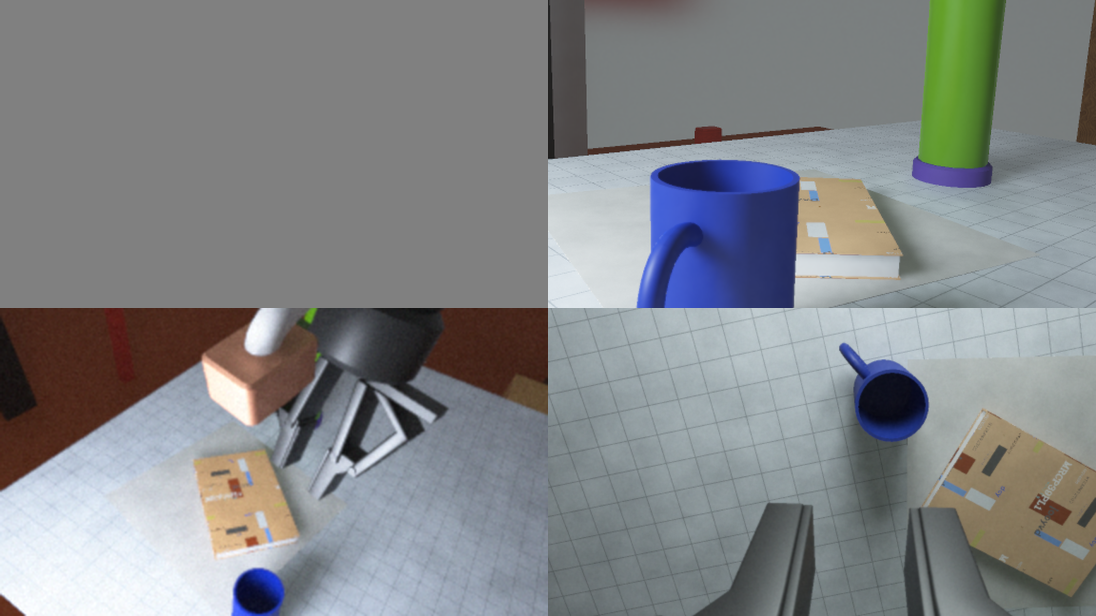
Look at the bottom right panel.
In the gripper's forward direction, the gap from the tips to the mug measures 339 mm.
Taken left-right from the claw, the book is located 190 mm right.
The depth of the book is 480 mm.
